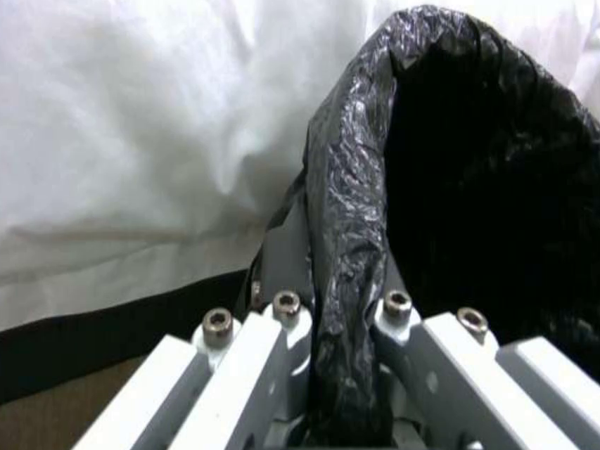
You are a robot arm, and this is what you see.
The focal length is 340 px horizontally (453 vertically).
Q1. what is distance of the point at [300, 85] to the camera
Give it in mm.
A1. 178 mm.

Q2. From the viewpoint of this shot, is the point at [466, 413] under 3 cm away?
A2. No.

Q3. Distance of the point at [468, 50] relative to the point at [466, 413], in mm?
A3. 130 mm.

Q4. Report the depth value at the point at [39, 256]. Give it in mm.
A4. 146 mm.

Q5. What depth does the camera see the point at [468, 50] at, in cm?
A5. 15.8 cm.

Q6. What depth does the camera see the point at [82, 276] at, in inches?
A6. 7.0 in.

